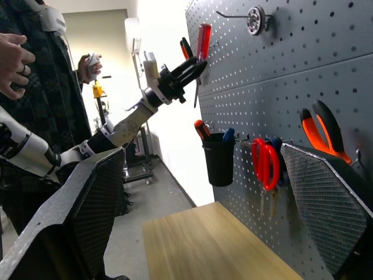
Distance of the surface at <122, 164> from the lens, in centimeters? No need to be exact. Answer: Around 10 centimeters.
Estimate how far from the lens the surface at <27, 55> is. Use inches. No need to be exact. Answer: I'd say 18 inches.
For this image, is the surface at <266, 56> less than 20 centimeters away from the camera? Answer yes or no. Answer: No.
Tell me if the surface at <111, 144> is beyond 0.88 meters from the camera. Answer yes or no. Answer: No.
